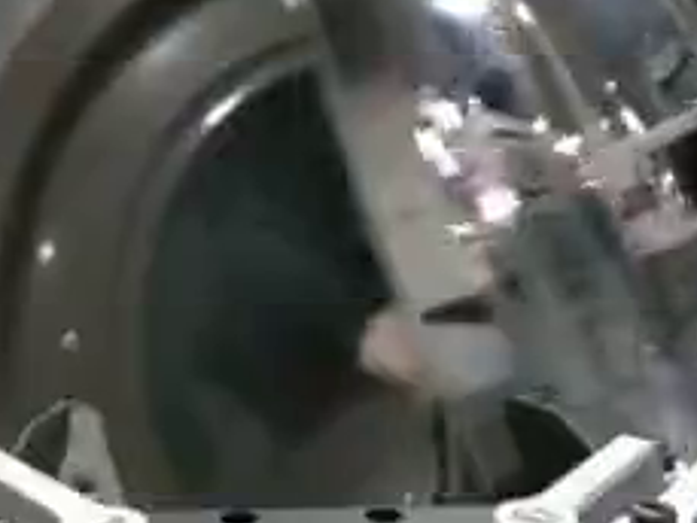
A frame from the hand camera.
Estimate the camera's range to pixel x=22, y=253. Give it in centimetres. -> 55.2 centimetres
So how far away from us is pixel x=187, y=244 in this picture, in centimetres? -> 59.8 centimetres
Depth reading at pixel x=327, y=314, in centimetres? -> 63.3 centimetres
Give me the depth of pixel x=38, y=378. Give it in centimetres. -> 54.2 centimetres
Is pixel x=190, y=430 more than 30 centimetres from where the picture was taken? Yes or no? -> yes
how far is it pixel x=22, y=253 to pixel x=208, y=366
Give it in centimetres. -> 12.7 centimetres
